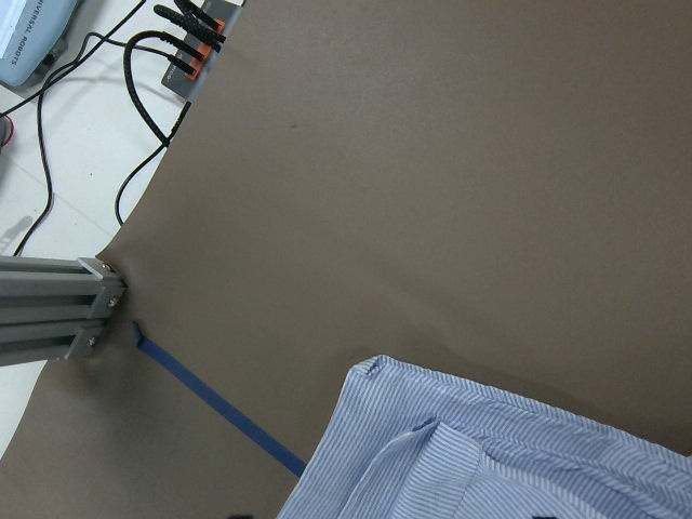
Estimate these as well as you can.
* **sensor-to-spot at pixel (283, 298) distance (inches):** 13.0
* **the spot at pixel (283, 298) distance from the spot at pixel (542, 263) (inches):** 6.3
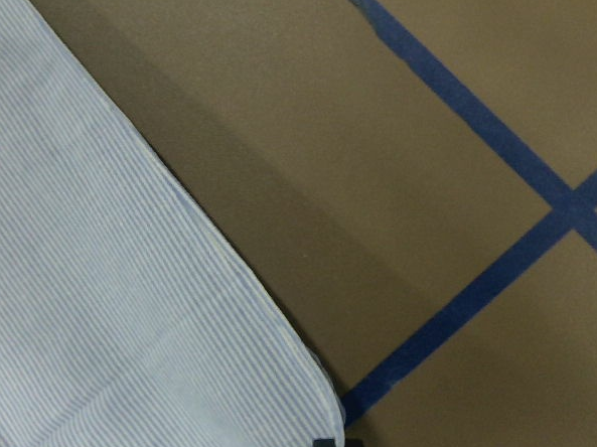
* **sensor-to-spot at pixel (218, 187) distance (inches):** 7.7
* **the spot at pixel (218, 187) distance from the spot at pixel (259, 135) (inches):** 1.1
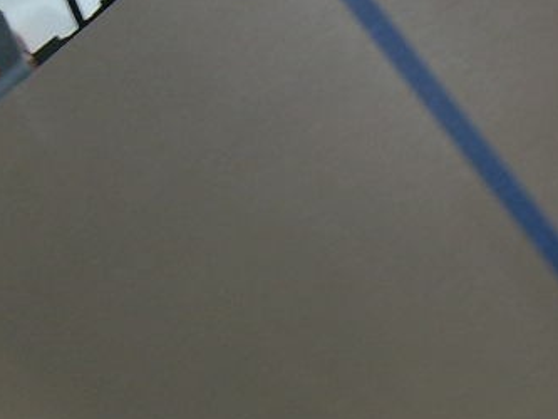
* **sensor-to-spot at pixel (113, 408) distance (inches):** 12.4
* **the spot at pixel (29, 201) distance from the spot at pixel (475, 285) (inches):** 7.5
